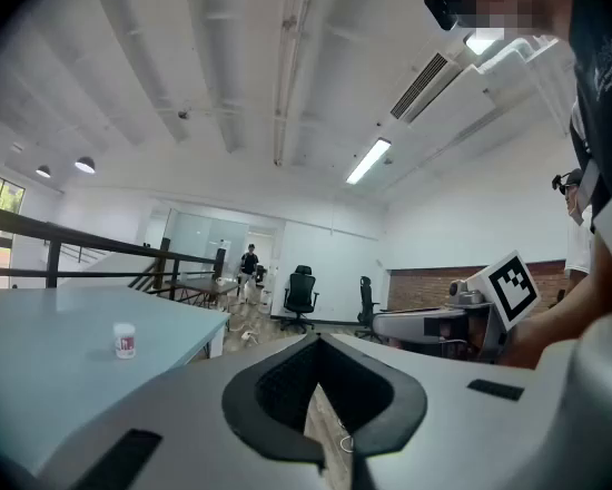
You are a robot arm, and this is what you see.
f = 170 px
camera to the point at 183,192 distance pls
Use a full sentence. The point at 183,192 lies at roughly 3.40 m from the camera.
Tell me how far into the scene the point at 430,155 sits, measured from the camera. Use a full sentence. Relative to the camera, the point at 430,155 sits at a depth of 2.38 m.
What is the distance between the camera and the point at 187,152? Use a full sentence. The camera depth at the point at 187,152 is 3.51 m.
